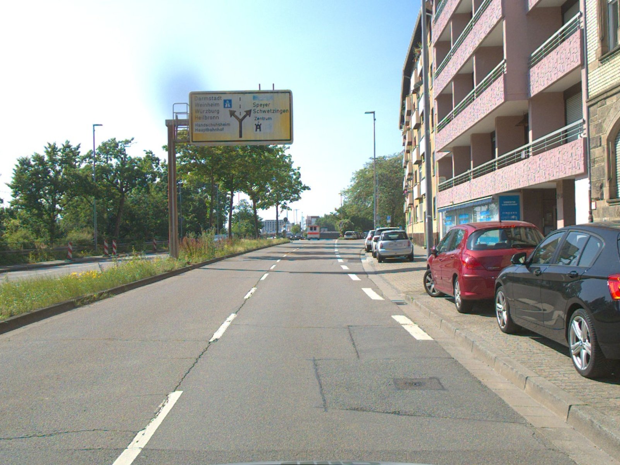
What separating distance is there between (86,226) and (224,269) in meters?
35.2

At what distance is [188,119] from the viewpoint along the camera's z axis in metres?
27.5

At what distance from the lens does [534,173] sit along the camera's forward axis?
69.3 ft

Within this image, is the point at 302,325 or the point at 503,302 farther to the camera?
the point at 302,325

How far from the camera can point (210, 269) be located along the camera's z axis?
85.2 ft

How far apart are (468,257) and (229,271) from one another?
15.3 m

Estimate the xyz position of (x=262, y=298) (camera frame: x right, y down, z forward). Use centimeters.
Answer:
(-114, 151, 1501)

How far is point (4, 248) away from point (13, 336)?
31269mm

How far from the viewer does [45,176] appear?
149ft

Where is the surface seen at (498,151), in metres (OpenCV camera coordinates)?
(7.73, -3.17, 25.89)

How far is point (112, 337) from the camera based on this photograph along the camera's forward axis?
921 cm

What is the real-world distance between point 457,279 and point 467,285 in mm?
753

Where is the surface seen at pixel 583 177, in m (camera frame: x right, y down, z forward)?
(7.58, -1.45, 17.48)

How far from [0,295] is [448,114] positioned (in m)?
27.6

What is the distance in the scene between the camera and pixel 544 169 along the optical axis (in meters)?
20.2

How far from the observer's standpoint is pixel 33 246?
4114 centimetres

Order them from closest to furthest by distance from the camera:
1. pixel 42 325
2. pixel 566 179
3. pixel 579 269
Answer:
pixel 579 269 → pixel 42 325 → pixel 566 179

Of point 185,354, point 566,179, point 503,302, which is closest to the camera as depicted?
point 185,354

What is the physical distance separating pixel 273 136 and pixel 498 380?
21.4 m

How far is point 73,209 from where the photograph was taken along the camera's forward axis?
2258 inches

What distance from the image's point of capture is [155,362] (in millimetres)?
7518

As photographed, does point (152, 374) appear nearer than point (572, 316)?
No
